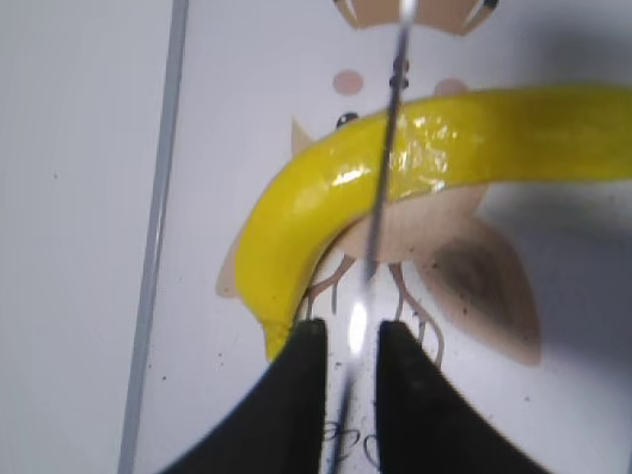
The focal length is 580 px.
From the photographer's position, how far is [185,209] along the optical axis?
27.6cm

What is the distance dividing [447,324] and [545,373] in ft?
0.135

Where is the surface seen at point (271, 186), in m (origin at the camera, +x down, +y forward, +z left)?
(-0.019, 0.224, 0.017)

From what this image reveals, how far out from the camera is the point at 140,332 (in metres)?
0.290

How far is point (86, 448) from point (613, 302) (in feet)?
0.847

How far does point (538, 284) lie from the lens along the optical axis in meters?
0.227

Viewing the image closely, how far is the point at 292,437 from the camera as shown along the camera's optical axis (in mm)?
78

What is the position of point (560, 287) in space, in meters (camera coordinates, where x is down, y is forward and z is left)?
(0.019, 0.224, -0.094)

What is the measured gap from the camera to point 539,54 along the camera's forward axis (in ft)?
0.719

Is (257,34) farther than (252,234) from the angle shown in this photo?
Yes

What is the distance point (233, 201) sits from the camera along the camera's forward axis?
0.266 m

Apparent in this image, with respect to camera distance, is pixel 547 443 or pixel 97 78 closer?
pixel 547 443

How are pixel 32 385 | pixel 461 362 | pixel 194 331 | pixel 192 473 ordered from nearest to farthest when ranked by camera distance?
pixel 192 473 → pixel 461 362 → pixel 194 331 → pixel 32 385

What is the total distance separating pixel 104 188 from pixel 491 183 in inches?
7.38

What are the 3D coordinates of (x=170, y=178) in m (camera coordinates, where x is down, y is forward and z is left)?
(-0.028, 0.277, 0.068)

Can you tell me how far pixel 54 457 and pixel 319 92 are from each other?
0.232 m

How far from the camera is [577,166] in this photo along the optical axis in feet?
0.637

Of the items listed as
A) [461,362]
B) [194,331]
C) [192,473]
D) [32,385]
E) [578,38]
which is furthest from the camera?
[32,385]

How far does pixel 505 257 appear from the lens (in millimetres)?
229

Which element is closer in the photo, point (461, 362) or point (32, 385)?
point (461, 362)

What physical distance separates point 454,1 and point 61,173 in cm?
20.6

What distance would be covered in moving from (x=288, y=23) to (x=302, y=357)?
0.187 metres

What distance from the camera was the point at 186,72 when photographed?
27.0cm
